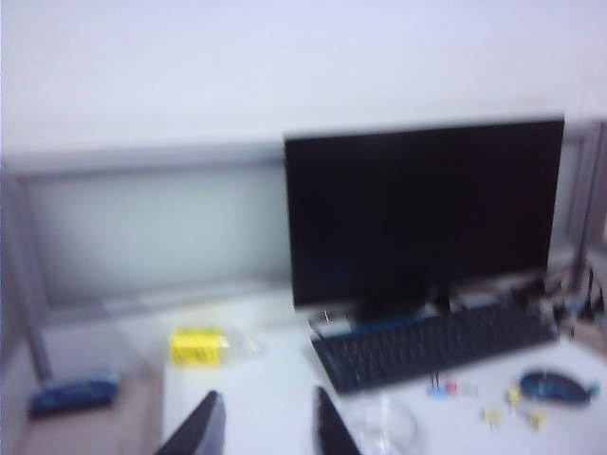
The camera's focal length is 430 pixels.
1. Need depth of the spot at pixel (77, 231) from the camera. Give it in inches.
29.4
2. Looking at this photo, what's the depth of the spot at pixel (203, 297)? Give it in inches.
32.2
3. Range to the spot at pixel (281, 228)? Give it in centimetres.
85.0
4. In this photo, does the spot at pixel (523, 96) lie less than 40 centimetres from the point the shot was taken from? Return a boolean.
false
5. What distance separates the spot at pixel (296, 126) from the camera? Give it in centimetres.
79.6
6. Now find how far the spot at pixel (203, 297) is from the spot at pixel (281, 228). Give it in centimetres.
19.7
